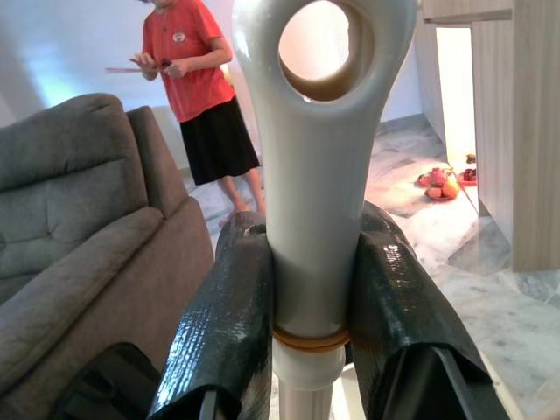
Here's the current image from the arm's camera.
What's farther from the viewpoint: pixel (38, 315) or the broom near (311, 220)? pixel (38, 315)
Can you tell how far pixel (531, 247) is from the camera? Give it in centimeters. 111.5
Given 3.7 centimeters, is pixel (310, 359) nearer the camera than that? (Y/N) N.
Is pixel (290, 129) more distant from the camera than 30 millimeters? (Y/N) Y.
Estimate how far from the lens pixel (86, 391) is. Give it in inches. 31.2
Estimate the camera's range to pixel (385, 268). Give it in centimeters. 7.6
